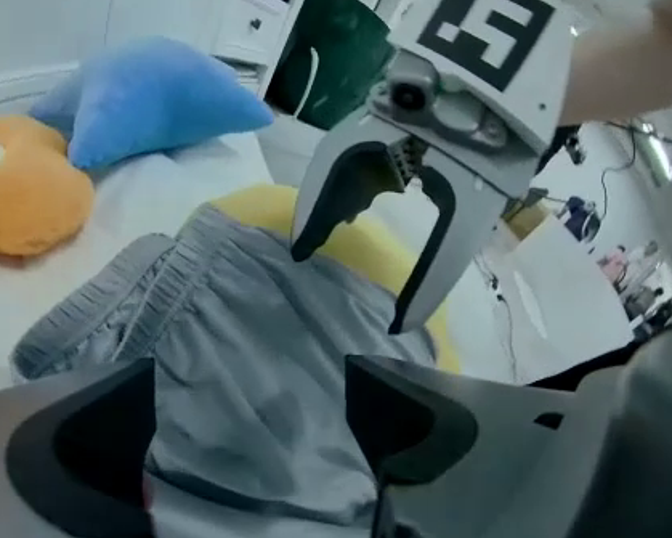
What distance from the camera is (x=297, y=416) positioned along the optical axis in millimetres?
145

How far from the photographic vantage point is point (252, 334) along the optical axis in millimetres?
156

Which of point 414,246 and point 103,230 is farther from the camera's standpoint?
point 414,246

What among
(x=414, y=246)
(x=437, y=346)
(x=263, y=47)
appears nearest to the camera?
(x=437, y=346)

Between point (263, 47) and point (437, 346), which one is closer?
point (437, 346)

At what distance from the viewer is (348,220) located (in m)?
0.20

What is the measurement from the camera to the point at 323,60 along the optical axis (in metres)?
0.98

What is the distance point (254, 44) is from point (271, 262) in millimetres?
764

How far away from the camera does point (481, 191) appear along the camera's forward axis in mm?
116

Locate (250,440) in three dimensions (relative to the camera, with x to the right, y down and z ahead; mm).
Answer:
(-45, 107, 127)

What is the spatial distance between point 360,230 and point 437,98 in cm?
17.9

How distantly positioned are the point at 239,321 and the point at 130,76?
0.951 ft

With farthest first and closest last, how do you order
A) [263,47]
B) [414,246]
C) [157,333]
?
[263,47] → [414,246] → [157,333]

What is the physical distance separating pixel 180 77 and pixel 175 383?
315mm

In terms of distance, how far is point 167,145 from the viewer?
237 mm

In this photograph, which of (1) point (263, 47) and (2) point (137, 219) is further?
(1) point (263, 47)

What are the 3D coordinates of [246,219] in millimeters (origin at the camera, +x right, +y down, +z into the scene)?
(-81, -45, 206)

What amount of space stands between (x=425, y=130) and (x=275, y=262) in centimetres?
13.2

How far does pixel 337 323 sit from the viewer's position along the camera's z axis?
180mm

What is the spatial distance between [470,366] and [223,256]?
1.005ft

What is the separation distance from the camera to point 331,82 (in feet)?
3.64

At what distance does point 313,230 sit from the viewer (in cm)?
16.1

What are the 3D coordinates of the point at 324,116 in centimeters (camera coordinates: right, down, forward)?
(-2.4, -90.7, 130.4)
